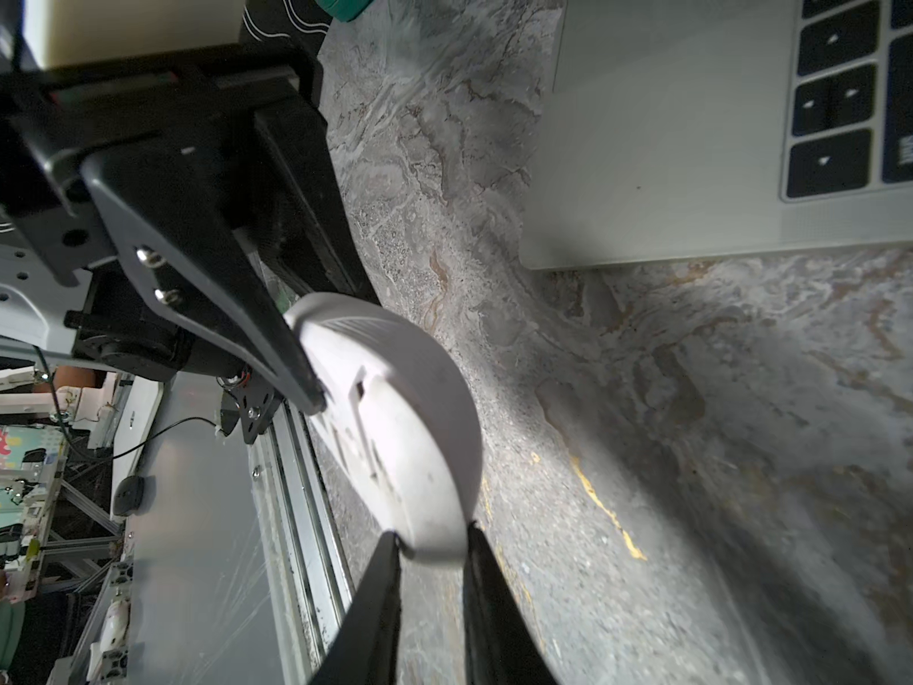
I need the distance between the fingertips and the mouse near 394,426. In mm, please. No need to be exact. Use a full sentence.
Right now, the mouse near 394,426 is 33 mm from the gripper tips.

